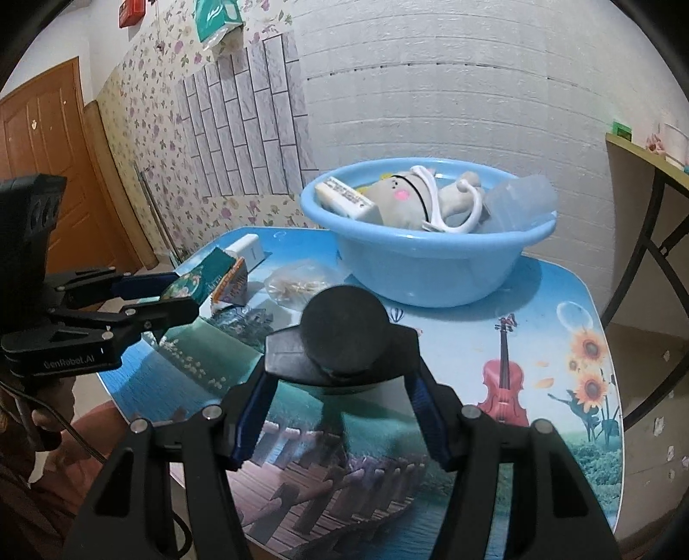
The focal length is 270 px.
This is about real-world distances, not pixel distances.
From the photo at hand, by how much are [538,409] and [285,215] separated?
97.9 cm

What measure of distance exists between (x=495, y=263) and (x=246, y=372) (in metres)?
0.214

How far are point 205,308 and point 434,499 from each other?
0.939 feet

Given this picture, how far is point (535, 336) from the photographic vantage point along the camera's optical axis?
18.3cm

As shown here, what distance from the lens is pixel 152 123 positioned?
2.848ft

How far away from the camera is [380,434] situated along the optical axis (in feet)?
0.488

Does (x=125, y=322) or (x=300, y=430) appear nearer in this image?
(x=125, y=322)

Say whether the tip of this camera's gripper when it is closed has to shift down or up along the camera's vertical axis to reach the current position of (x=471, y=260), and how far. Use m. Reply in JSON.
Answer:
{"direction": "up", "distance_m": 0.058}

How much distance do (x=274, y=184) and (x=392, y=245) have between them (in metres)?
0.864

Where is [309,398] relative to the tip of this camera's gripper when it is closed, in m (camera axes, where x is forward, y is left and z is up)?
(0.047, 0.024, -0.040)

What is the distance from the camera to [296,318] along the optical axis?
24.5 centimetres

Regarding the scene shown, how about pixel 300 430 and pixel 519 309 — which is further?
pixel 519 309

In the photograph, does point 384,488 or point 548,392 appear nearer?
point 384,488

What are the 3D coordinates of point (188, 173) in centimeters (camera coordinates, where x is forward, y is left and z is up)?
(101.2, 72.5, 55.5)

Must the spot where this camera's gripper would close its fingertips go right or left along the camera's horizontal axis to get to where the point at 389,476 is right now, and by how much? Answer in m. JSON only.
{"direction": "right", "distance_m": 0.027}

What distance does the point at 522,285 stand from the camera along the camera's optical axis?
0.773 feet

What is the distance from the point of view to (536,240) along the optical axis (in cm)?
13.9

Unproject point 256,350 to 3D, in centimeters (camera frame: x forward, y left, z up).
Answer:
(21.8, 7.4, -5.2)

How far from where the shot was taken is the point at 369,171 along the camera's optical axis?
324mm

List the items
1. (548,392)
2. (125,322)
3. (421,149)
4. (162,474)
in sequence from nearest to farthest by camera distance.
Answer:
(162,474) → (125,322) → (548,392) → (421,149)

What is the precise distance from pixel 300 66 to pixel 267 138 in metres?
0.283

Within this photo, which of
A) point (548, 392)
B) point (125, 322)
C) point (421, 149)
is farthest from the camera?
point (421, 149)

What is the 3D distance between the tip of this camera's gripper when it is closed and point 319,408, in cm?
6.2

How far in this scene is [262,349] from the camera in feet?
0.719

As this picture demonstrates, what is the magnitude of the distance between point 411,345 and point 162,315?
0.463ft

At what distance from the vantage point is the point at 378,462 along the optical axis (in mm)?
133

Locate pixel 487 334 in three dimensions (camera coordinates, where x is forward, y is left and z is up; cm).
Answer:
(19.7, -12.4, -3.7)
